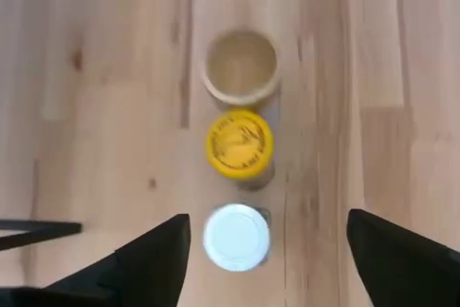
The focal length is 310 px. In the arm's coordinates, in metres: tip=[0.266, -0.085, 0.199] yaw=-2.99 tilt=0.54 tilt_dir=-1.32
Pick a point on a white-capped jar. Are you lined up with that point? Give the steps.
White-capped jar: pixel (236, 238)
Going straight down, the gripper lands at: (264, 230)
Offset right in the image: about -0.019 m
Offset up in the image: about -0.005 m
Image right, in the arm's axes = (cos(yaw), sin(yaw)) = (cos(-2.99), sin(-2.99)) = (-0.989, -0.151)
Image up, in the arm's axes = (-sin(yaw), cos(yaw)) = (0.151, -0.989)
Move = offset right * image right + offset up * image up = -0.019 * (-0.989, -0.151) + (-0.005) * (0.151, -0.989) = (0.018, 0.008) m
New position = tip + move = (0.266, -0.085) + (0.018, 0.008) = (0.284, -0.077) m
Distance to move = sqrt(0.018^2 + 0.008^2) = 0.01970 m
Lined up (within 0.02 m)? 0.01970 < 0.02, so yes
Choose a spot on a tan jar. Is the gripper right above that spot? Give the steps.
Tan jar: pixel (241, 67)
Going straight down, the gripper lands at: (264, 230)
Offset right in the image: about -0.016 m
Offset up in the image: about 0.117 m
Image right, in the arm's axes = (cos(yaw), sin(yaw)) = (cos(-2.99), sin(-2.99)) = (-0.989, -0.151)
Image up, in the arm's axes = (-sin(yaw), cos(yaw)) = (0.151, -0.989)
Move = offset right * image right + offset up * image up = -0.016 * (-0.989, -0.151) + 0.117 * (0.151, -0.989) = (0.033, -0.113) m
New position = tip + move = (0.266, -0.085) + (0.033, -0.113) = (0.299, -0.198) m
Distance to move = sqrt(0.033^2 + (-0.113)^2) = 0.118 m
Lined up (within 0.02 m)? 0.118 >= 0.02, so no
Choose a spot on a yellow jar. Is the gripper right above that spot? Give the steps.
Yellow jar: pixel (238, 144)
Going straight down, the gripper lands at: (264, 230)
Offset right in the image: about -0.017 m
Offset up in the image: about 0.058 m
Image right, in the arm's axes = (cos(yaw), sin(yaw)) = (cos(-2.99), sin(-2.99)) = (-0.989, -0.151)
Image up, in the arm's axes = (-sin(yaw), cos(yaw)) = (0.151, -0.989)
Move = offset right * image right + offset up * image up = -0.017 * (-0.989, -0.151) + 0.058 * (0.151, -0.989) = (0.026, -0.055) m
New position = tip + move = (0.266, -0.085) + (0.026, -0.055) = (0.292, -0.140) m
Distance to move = sqrt(0.026^2 + (-0.055)^2) = 0.061 m
Lined up (within 0.02 m)? 0.061 >= 0.02, so no
